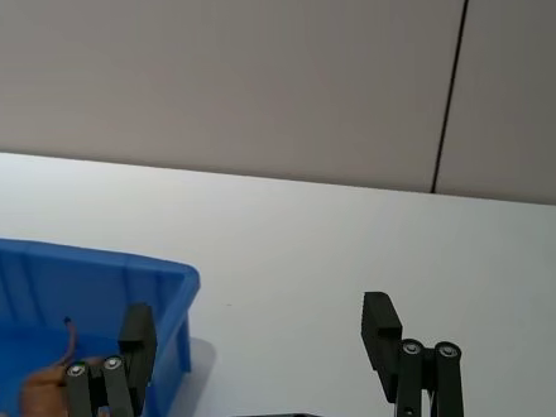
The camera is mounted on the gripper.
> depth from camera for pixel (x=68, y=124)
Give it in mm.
584 mm
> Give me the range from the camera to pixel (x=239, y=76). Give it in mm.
519 mm
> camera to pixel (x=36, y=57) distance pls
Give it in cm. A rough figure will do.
54 cm
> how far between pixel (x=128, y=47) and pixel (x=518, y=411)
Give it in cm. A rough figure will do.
47 cm
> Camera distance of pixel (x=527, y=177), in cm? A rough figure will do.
53 cm
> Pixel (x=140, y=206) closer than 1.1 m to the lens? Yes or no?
yes
